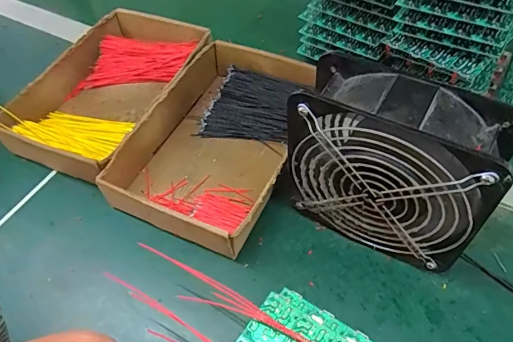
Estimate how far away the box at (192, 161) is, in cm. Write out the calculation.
Opposite edges: (248, 46), (166, 231)
Real span ≈ 20.8 cm
Span in pixels = √((248 - 166)² + (231 - 46)²) = 202 px
Focal length ≈ 410 px
Distance = focal length · real span / span in pixels = 410 · 20.8 / 202 = 42.2 cm
